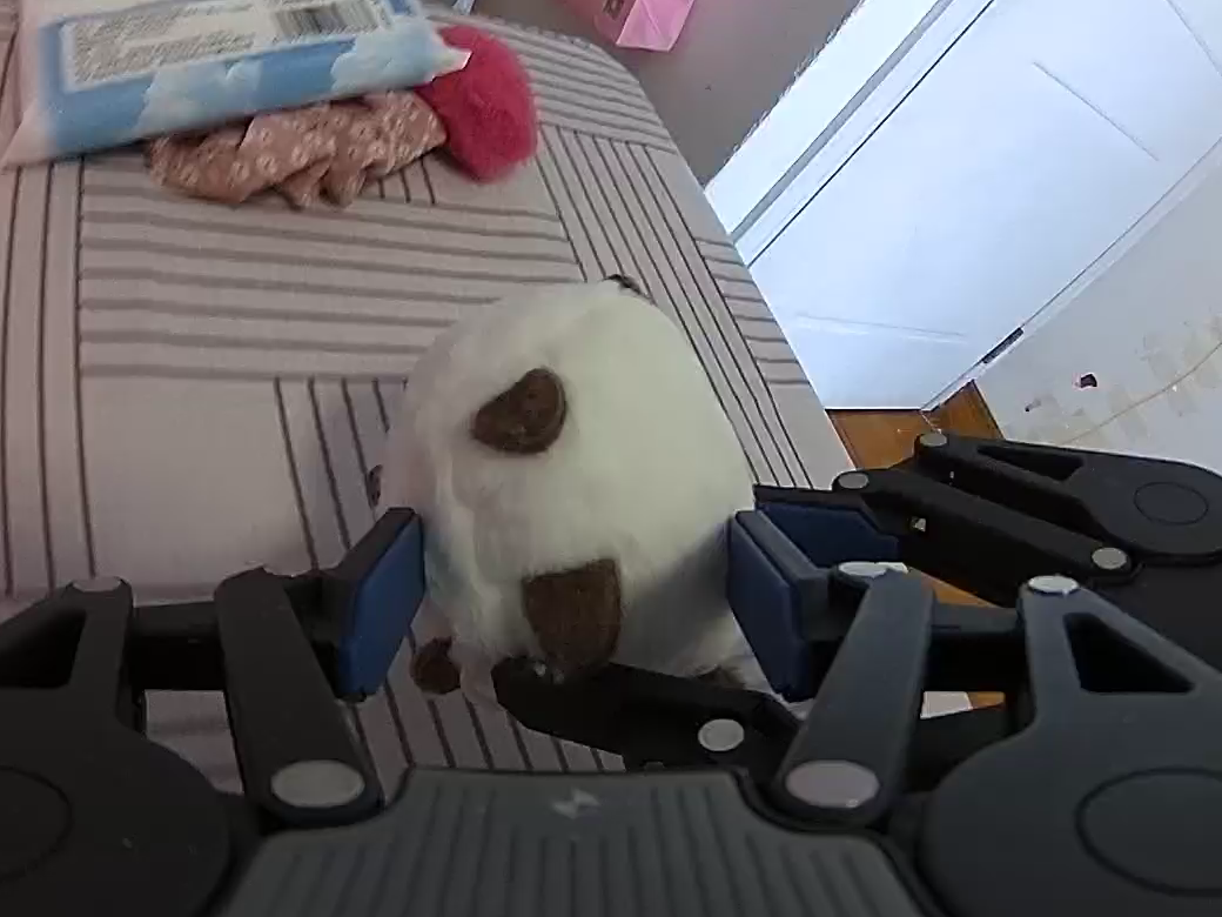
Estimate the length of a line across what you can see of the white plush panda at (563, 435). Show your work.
True size ≈ 7.1 cm
Edges: (556, 285), (576, 673)
Size in pixels = √((576 − 556)² + (673 − 285)²) = 389 px
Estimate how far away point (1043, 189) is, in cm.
111.8
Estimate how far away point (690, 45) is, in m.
0.907
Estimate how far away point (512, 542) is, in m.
0.144
